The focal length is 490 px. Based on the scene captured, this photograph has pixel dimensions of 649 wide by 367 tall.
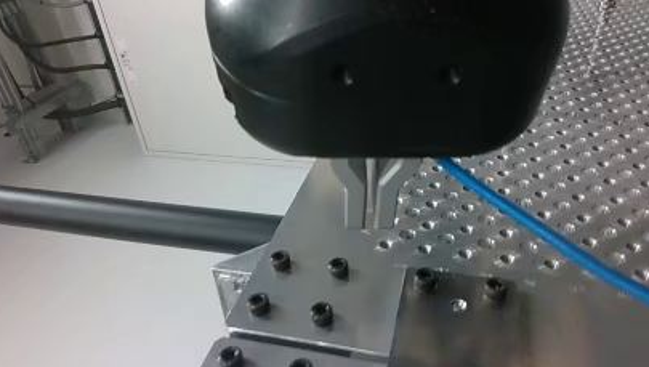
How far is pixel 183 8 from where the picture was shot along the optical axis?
1414 millimetres

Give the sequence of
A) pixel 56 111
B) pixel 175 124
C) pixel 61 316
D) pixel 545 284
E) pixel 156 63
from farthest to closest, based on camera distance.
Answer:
pixel 56 111
pixel 175 124
pixel 156 63
pixel 61 316
pixel 545 284

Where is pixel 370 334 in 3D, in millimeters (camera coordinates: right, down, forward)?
(20, 64, 206)

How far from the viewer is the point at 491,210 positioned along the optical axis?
0.895 feet

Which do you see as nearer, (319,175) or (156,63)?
(319,175)

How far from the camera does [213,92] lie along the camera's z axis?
154.7 cm

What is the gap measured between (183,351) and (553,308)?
37.99 inches

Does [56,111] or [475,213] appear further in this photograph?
[56,111]

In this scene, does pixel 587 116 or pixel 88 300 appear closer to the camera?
pixel 587 116

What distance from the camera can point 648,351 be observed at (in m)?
0.189

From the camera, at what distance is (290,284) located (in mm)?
235

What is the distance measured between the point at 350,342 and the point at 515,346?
6.6 cm

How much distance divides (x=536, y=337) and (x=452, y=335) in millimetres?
35

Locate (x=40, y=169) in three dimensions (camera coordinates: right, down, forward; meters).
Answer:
(-0.999, -0.050, 1.745)

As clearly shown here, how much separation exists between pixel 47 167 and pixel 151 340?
99.6 cm

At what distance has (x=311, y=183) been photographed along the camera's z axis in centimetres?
31.0

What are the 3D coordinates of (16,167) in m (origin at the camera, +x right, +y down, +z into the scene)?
(-1.102, -0.057, 1.774)

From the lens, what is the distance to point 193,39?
1460mm

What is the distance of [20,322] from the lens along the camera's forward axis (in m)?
1.158

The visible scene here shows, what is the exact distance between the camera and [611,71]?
1.398 feet

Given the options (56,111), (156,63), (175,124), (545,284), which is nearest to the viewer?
(545,284)

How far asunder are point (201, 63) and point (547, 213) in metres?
1.384

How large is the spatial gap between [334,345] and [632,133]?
0.265m
